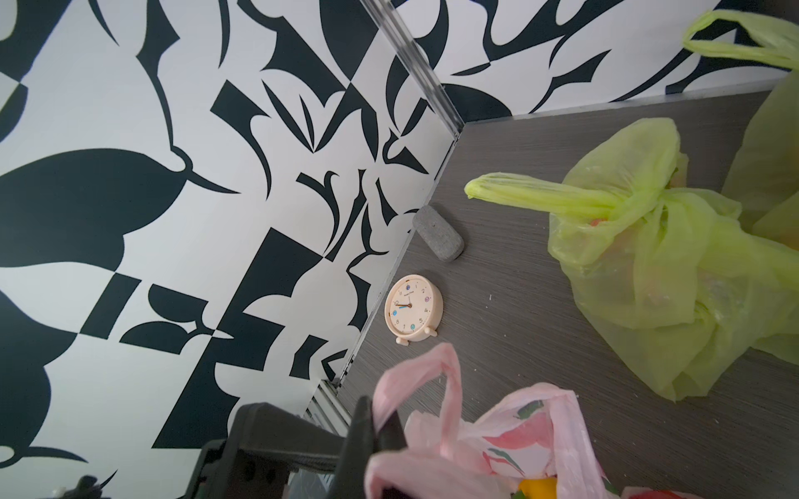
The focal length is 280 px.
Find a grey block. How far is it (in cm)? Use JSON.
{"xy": [445, 241], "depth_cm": 58.0}
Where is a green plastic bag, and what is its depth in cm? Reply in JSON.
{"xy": [683, 288], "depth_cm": 23.0}
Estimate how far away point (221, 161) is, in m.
0.473
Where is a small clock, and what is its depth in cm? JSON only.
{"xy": [414, 305], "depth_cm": 56.8}
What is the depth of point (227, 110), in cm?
46.3
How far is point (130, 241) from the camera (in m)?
0.421
